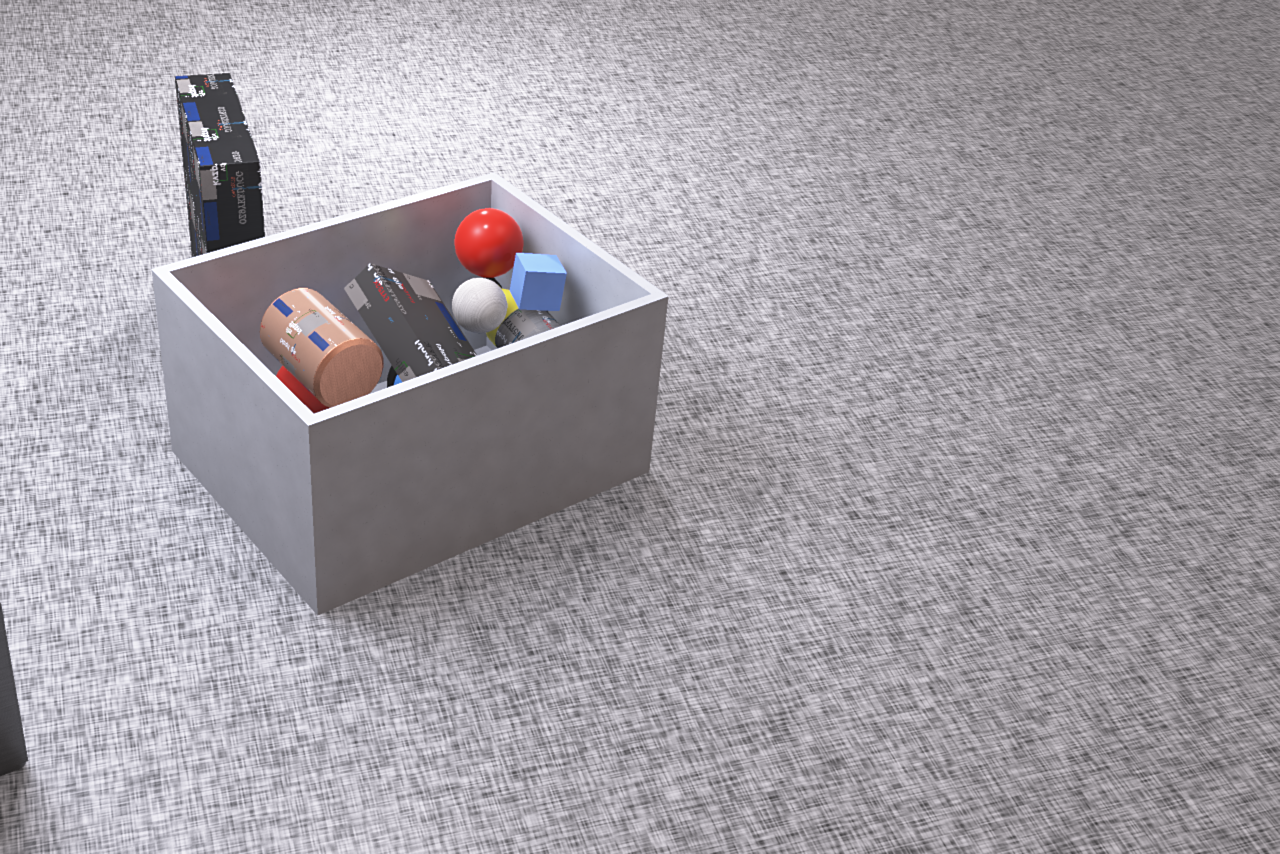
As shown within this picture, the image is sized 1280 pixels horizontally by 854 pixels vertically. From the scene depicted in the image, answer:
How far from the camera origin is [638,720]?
1416 mm

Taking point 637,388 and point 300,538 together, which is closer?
point 300,538

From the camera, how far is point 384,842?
1.286m

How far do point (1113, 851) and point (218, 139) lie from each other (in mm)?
1114

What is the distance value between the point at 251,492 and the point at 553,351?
0.317m

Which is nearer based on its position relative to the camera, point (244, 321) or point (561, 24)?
point (244, 321)

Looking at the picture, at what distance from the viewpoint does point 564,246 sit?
1.673 metres

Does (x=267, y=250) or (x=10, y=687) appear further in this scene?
(x=267, y=250)

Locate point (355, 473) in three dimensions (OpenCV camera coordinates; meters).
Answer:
(-0.253, 0.041, 1.425)

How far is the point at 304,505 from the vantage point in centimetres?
142.5

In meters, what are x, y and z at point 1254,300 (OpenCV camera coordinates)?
(0.812, -0.167, 2.113)

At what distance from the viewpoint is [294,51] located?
2495mm

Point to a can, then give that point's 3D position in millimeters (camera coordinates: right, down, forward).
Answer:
(321, 347), at (-290, -72, 1458)

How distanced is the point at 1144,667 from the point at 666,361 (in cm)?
65.0

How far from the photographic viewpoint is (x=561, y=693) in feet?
4.707

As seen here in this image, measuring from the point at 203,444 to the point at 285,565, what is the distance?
166mm

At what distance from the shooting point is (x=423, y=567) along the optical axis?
1.550 metres

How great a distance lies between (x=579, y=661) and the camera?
1.469 meters
